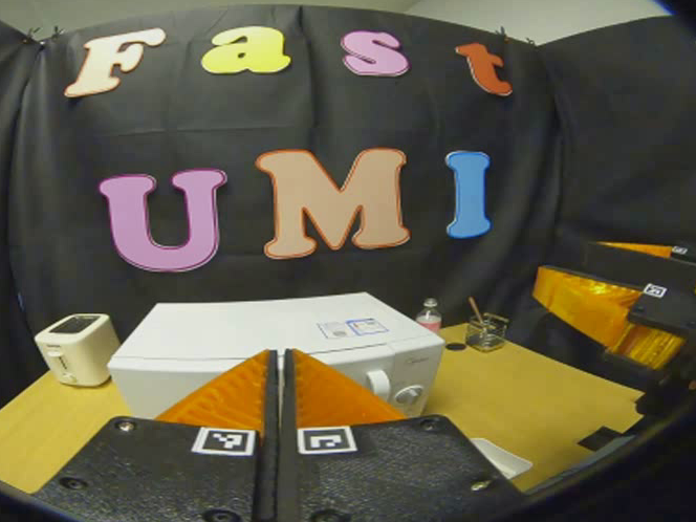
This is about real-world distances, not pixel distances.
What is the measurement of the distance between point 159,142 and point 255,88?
0.276m

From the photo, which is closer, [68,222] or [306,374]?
[306,374]

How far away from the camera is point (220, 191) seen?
27.72 inches

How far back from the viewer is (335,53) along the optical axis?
0.730 m

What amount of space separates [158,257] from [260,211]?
272 mm

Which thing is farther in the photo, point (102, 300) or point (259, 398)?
point (102, 300)

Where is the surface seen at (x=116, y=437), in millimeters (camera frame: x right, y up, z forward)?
(-53, -53, 58)

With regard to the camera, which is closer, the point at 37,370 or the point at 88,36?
the point at 88,36

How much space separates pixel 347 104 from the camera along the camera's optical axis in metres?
0.765

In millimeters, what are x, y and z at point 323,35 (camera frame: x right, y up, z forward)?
(-31, 682, 708)

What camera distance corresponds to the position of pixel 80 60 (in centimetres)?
49.7

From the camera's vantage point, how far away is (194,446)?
6.4 centimetres

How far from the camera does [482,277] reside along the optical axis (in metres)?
0.920

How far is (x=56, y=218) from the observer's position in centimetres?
57.4

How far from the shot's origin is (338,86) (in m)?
0.749

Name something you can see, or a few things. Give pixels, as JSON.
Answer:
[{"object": "white microwave", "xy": [278, 341]}, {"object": "small sticker", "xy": [355, 325]}]

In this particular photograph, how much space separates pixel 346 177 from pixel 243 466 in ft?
2.588

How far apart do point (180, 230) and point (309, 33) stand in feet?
2.240
